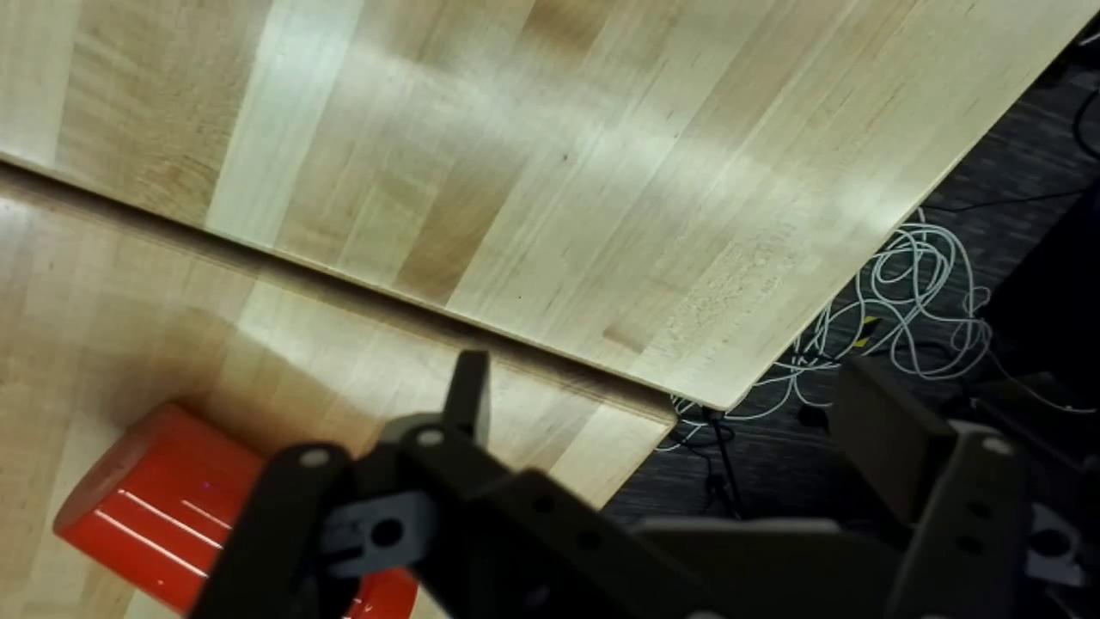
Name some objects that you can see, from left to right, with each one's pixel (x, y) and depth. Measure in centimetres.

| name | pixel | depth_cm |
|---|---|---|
| red cylindrical container | [158, 508] | 25.6 |
| white cable | [899, 284] | 176.0 |

